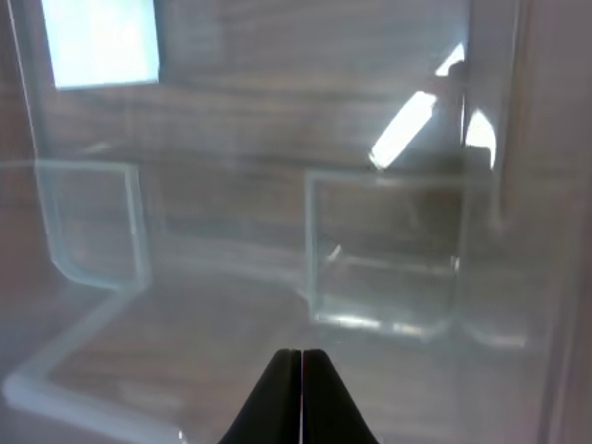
Depth estimate for point (84, 116), please. It's roughly 24.8 cm from the lens.
I want to know how far point (499, 171) is from the camera. 17.8 cm or so.
Depth reading at point (141, 82)? I'd say 22.8 cm.
Estimate the distance from the camera to point (224, 171). Approximately 22.4 cm.
